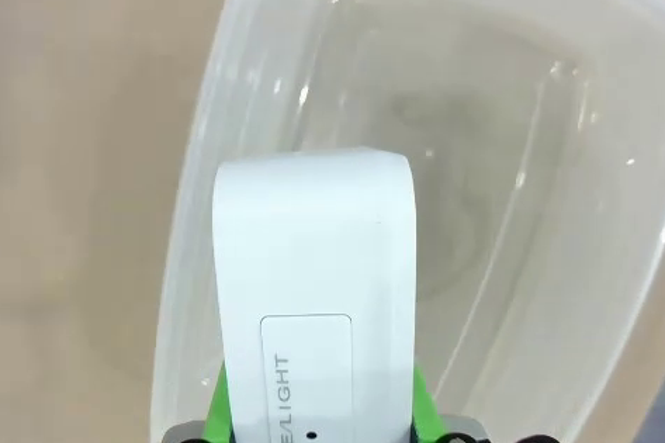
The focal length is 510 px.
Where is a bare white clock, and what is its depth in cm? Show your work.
Location: (317, 362)
Endpoints: (225, 357), (413, 351)
Size in pixels = √((413 - 225)² + (357 - 351)²) = 188 px
True size ≈ 4.4 cm
Depth = focal length × true size / size in pixels = 510 × 4.4 / 188 = 11.9 cm
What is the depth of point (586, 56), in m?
0.25
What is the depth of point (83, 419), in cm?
40.0
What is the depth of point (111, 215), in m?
0.34
